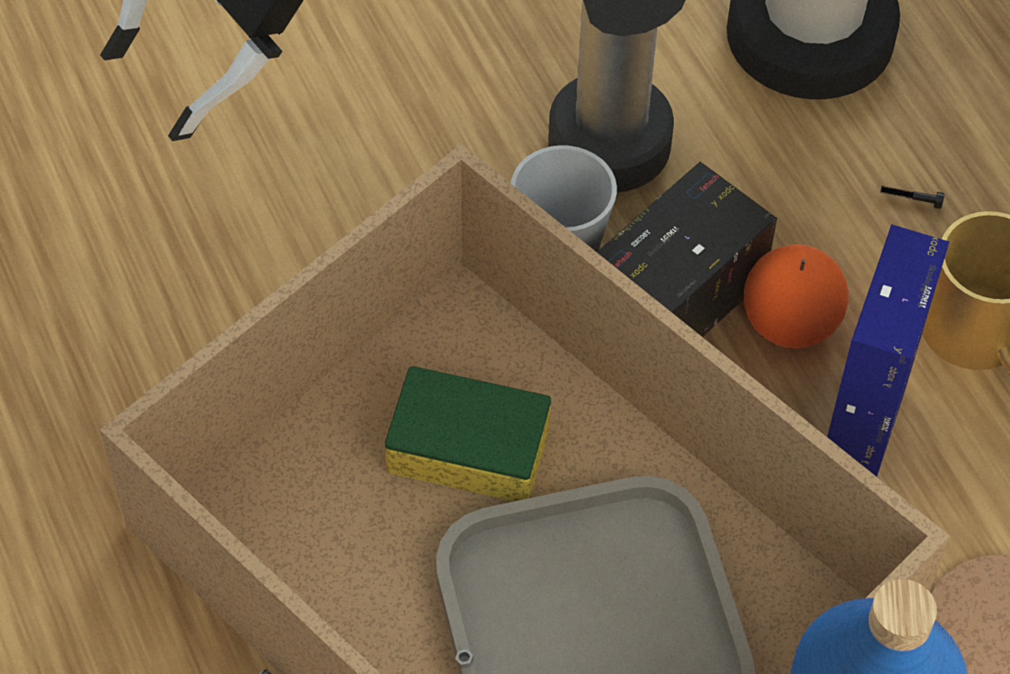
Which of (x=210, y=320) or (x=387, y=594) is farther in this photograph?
(x=210, y=320)

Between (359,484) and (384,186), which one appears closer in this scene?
(359,484)

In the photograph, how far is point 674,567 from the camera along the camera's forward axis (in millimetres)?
1446

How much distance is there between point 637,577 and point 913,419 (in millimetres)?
220

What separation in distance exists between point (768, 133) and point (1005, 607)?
1.287 ft

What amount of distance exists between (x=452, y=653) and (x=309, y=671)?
0.337 ft

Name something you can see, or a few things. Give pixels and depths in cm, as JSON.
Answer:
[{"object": "bolt", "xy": [916, 196], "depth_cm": 160.1}, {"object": "sponge", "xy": [468, 434], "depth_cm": 145.7}]

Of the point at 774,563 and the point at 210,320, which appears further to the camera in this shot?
the point at 210,320

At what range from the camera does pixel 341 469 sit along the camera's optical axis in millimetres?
1485

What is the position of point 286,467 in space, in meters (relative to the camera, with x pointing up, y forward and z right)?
(-0.084, 1.486, -0.140)

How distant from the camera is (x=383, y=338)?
153.9cm

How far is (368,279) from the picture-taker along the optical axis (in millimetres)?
1483

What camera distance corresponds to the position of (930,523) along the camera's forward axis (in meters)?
1.336

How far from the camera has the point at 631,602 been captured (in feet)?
4.702

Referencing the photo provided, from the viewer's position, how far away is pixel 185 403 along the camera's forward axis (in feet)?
4.605

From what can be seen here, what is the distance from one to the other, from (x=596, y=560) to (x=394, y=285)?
227mm

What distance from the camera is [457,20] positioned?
1693 millimetres

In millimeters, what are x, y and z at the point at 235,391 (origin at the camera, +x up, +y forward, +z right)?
(-34, 1442, -168)
